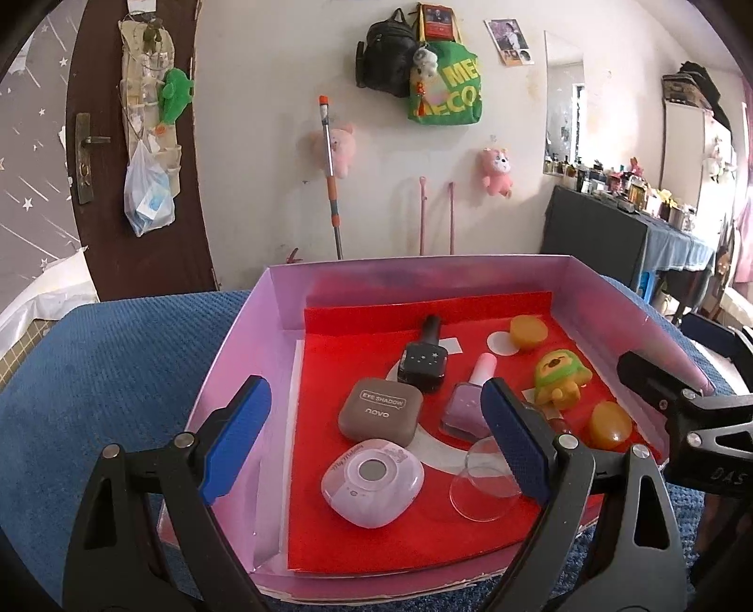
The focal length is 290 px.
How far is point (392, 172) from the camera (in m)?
1.199
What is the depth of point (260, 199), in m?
1.202
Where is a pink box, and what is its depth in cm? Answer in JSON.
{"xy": [264, 339], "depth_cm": 21.1}
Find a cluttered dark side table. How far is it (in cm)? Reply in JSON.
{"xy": [612, 226], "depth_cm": 89.8}
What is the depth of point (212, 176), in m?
1.110
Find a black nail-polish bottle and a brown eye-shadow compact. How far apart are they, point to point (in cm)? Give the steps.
Black nail-polish bottle: pixel (424, 363), depth ~ 20.2 cm
Brown eye-shadow compact: pixel (381, 414), depth ~ 16.6 cm
Difference in the image plane ~ 4.0 cm
Depth difference = 20.2 - 16.6 = 3.6 cm
Distance = sqrt(difference in the image plane**2 + depth difference**2) = sqrt(4.0**2 + 3.6**2) = 5.4 cm
